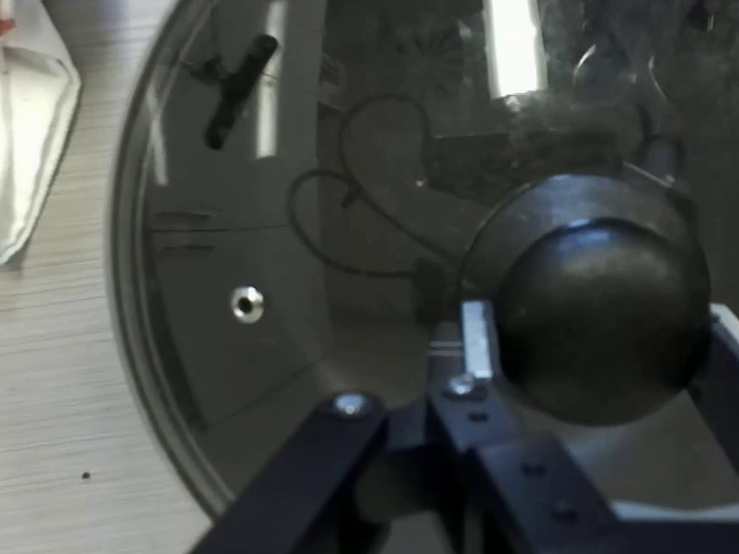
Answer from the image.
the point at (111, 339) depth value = 13 inches
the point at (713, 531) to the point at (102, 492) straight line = 12 inches
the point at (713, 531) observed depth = 4 inches
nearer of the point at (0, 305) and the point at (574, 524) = The point at (574, 524)
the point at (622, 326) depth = 6 inches
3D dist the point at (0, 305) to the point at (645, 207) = 11 inches
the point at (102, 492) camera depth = 13 inches
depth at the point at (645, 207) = 6 inches
